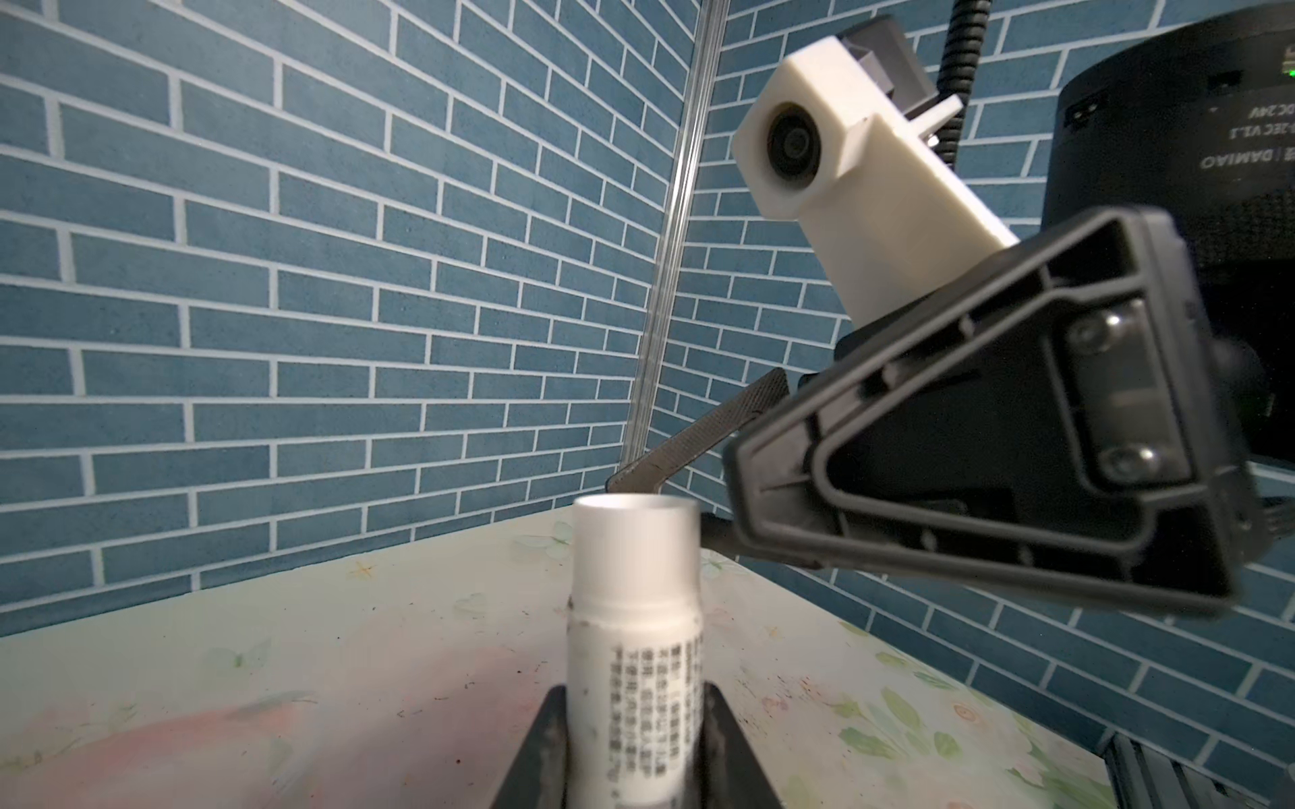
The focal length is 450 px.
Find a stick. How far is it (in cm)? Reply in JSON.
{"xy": [635, 651], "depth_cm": 7.3}
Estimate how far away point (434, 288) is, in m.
0.545
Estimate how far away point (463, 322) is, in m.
0.584
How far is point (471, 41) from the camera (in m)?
0.500
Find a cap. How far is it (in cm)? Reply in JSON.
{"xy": [635, 538], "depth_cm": 7.4}
